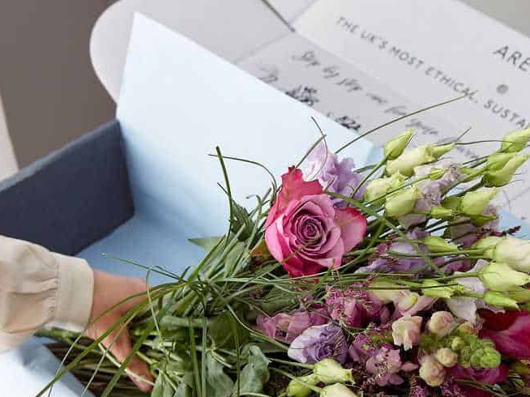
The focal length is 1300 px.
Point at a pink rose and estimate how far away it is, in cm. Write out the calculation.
Position in the image: (309, 227)
Endpoints: (278, 193), (341, 262)
Apparent size = sqrt((341 - 278)^2 + (262 - 193)^2) = 93 px
Real size: about 7.3 cm
Depth = focal length * real size / apparent size = 1300 * 7.3 / 93 = 102.0 cm
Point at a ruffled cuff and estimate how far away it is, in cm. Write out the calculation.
Position in the image: (73, 294)
Endpoints: (71, 330), (74, 256)
Apparent size = sqrt((74 - 71)^2 + (330 - 256)^2) = 74 px
Real size: about 7.3 cm
Depth = focal length * real size / apparent size = 1300 * 7.3 / 74 = 128.2 cm
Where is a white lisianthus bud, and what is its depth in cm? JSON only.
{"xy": [525, 254], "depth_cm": 92.7}
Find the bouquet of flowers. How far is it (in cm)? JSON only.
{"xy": [378, 375], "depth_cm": 94.9}
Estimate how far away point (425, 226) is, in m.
1.049
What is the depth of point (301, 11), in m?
1.573
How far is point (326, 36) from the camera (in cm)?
154.5
